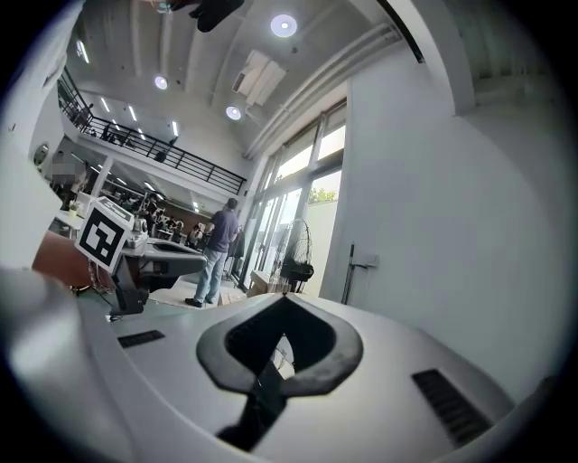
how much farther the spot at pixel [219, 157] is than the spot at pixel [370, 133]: 3.95m
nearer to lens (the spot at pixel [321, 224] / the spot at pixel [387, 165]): the spot at pixel [387, 165]
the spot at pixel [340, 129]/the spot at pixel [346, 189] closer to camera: the spot at pixel [346, 189]
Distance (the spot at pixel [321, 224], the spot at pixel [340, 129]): 1.94m
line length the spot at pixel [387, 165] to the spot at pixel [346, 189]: 0.42m
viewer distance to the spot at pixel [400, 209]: 0.76m
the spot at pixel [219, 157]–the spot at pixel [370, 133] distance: 5.75m
